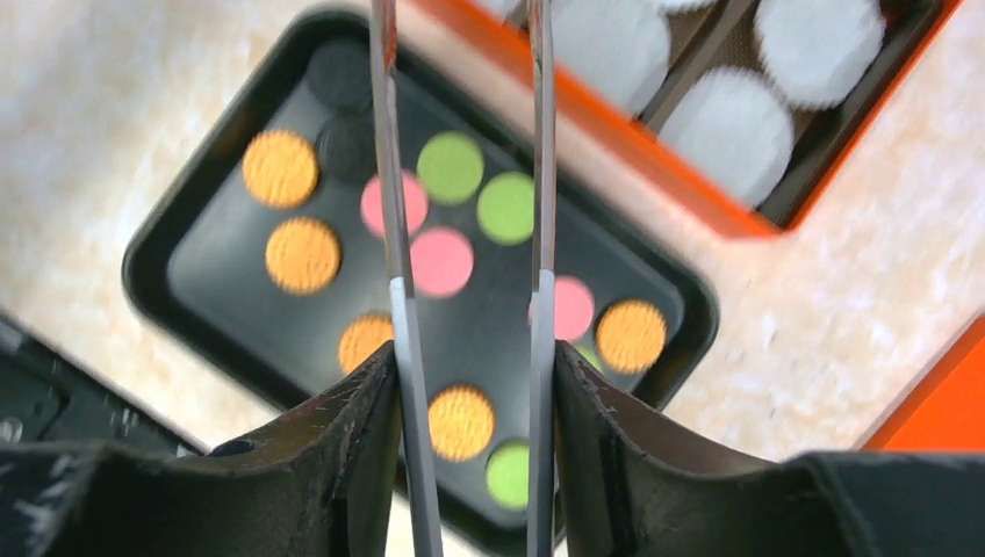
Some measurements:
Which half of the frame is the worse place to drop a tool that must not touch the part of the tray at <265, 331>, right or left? left
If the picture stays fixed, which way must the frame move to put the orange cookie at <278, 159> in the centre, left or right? left
